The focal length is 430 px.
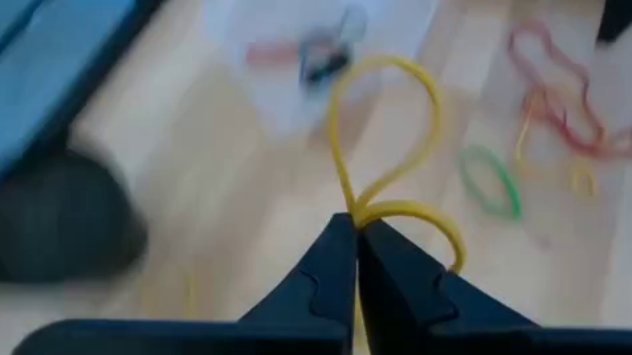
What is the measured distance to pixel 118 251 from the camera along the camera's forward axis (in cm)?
31.5

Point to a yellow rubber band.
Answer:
[384,126]

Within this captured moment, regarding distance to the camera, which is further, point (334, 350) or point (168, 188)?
point (168, 188)

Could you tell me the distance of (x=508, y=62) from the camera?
17.68 inches

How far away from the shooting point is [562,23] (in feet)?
1.52

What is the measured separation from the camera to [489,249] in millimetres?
376

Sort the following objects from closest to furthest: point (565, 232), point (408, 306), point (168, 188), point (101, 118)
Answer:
point (408, 306), point (565, 232), point (168, 188), point (101, 118)

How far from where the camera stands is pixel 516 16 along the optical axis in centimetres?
47.2

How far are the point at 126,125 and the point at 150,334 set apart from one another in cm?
45.6

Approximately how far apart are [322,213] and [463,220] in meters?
0.12

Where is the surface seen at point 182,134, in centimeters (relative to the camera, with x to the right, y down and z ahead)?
(-13.8, -4.5, 43.7)

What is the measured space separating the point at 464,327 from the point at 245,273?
0.34m

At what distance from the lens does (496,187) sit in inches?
15.62

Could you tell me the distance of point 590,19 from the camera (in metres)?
0.47

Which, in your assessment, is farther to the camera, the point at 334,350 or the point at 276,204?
the point at 276,204

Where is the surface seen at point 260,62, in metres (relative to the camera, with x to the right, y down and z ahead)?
(-0.062, -0.126, 0.465)

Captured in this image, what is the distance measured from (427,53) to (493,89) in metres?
0.08

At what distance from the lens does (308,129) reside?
43.1 centimetres

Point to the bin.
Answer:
(312, 23)
